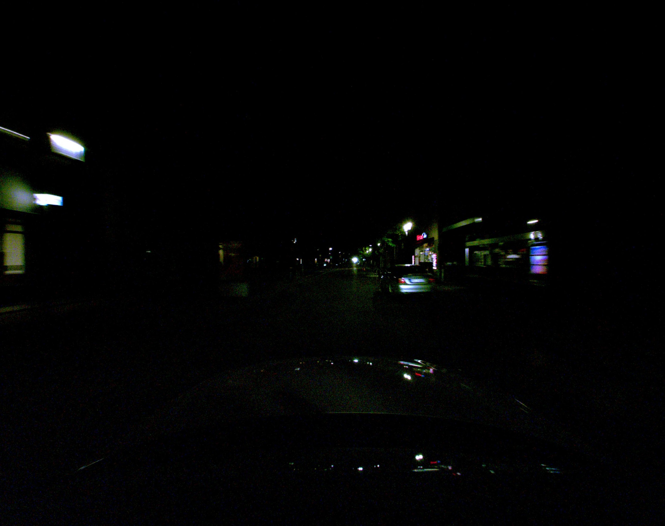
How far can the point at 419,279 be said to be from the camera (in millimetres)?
9850

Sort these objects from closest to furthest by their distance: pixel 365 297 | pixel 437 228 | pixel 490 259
pixel 365 297 → pixel 490 259 → pixel 437 228

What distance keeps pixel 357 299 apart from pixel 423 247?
16137 mm

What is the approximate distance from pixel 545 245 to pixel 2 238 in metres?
20.6

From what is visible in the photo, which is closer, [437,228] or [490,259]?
[490,259]

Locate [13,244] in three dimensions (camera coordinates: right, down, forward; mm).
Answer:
(-12543, -644, 9640)

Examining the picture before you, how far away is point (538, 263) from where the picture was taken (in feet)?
31.3

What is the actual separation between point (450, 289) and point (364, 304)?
6.27 meters

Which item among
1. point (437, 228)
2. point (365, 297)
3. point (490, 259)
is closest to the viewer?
point (365, 297)

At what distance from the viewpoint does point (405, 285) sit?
9.86 metres

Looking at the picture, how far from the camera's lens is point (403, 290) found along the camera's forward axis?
9.98 meters

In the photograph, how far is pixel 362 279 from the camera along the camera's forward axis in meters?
20.8

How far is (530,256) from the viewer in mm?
9756

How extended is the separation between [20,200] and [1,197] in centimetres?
56

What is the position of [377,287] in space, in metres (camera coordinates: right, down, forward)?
(2.39, 1.54, 14.81)

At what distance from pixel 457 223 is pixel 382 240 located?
26.0ft

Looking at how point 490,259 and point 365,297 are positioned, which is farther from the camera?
point 490,259

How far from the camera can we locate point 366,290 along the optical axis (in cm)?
1343

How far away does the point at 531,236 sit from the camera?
32.3 ft

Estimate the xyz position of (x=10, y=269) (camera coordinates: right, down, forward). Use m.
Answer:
(-12.85, 0.32, 9.77)

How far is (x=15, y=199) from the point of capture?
9.38 metres

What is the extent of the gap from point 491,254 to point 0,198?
67.1 ft
